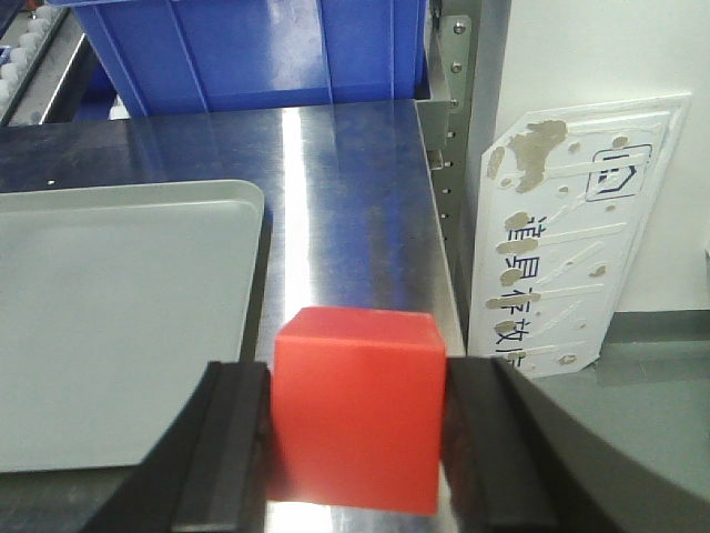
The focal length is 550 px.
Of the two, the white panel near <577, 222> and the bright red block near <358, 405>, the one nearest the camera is the bright red block.
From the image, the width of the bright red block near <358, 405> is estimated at 3.1 centimeters.
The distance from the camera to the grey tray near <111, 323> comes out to 36.8 centimeters.
